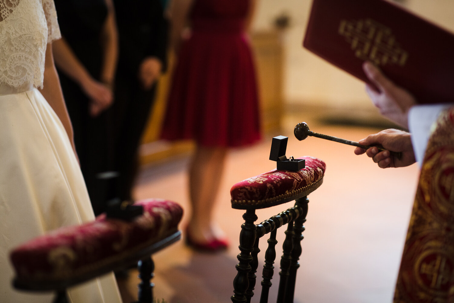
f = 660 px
Input: From the camera, how far is the red velvet kneeler cushion at <94, 244>? Measure in feet. A rough figure will do. Return JSON.
Output: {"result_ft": 4}
Input: How far is the red flat shoe at <207, 244> from me, looking through this camera? Measure in feet. A rough figure will do. Return JSON.
Output: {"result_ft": 9}
Input: What's the depth of the red pleated skirt at <214, 91> in this frame? Measure in feet. A rough figure will do. Return JSON.
Output: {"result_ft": 9}
Input: The holy water sprinkler handle is how far from the camera? Measure in feet. A rough figure will do. Return JSON.
Output: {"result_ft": 5}
